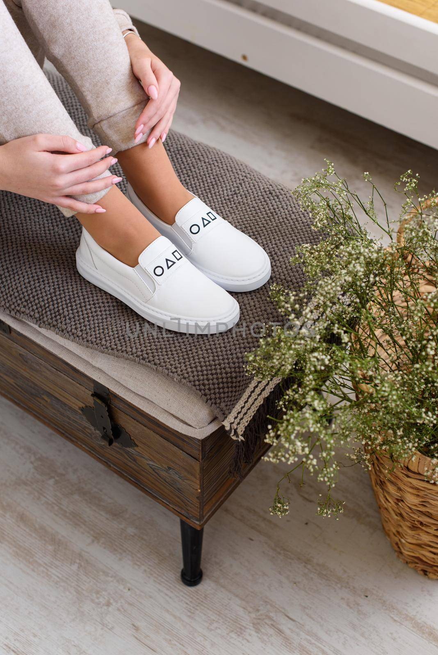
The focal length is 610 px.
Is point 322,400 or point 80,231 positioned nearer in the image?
point 322,400

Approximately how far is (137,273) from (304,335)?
9.7 inches

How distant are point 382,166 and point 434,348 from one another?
1018mm

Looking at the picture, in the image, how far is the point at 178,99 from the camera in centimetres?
167

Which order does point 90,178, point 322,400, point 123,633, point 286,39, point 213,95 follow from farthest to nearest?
1. point 213,95
2. point 286,39
3. point 123,633
4. point 90,178
5. point 322,400

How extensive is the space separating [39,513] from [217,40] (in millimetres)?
1171

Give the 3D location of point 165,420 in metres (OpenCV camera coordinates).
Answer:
(-0.06, 0.11, 0.72)

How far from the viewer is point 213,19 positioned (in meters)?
1.47

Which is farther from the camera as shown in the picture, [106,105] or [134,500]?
[134,500]

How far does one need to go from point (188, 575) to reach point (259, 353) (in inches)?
17.8

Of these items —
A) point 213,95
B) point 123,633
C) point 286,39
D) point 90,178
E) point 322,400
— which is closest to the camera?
point 322,400

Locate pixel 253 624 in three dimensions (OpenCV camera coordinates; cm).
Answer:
(5, 43, 89)

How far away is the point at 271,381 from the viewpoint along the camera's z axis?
2.45 feet

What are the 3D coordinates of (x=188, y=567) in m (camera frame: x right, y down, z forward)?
(-0.04, 0.35, 0.90)

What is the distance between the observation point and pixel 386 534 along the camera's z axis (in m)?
0.97

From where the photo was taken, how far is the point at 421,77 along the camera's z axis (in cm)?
128

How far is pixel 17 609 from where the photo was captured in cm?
90

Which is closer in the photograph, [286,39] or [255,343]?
[255,343]

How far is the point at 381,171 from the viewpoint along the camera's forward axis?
1.49 m

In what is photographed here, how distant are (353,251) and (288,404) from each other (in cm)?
17

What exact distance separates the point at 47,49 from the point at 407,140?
41.2 inches

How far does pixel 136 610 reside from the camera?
903mm

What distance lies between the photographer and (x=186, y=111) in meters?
1.60
